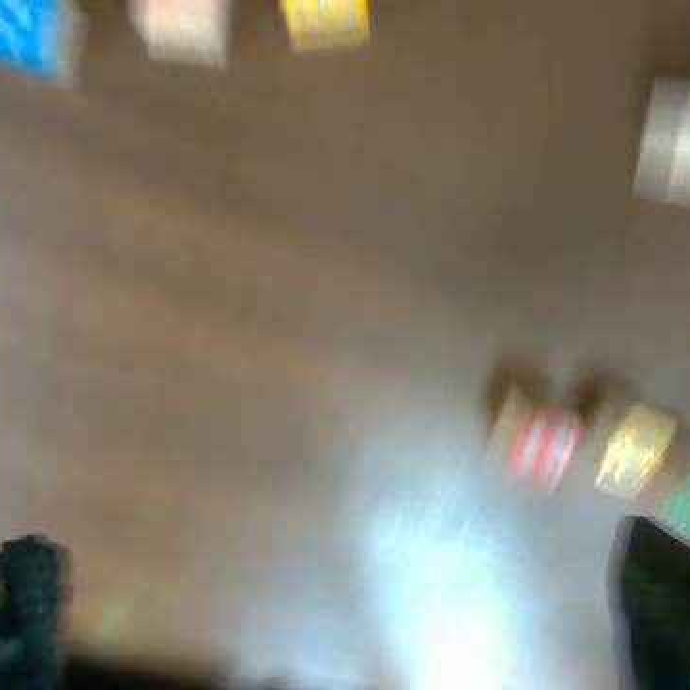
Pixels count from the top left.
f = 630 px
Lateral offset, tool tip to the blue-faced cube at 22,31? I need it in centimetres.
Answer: 11.3 cm to the left
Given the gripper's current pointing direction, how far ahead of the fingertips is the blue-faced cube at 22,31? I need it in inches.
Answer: Around 7.6 in
